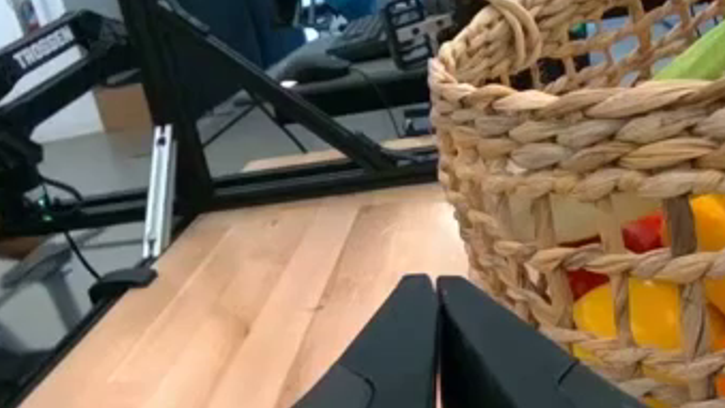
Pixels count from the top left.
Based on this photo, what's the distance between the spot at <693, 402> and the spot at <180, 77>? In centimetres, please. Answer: 65.9 centimeters.
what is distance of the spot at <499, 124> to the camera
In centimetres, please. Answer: 22.0 centimeters.
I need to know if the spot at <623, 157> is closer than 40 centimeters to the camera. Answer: Yes.
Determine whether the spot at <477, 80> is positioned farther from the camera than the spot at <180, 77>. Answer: No.
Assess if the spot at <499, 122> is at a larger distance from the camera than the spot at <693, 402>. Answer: Yes.
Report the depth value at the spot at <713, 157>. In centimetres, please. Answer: 16.3 centimeters.
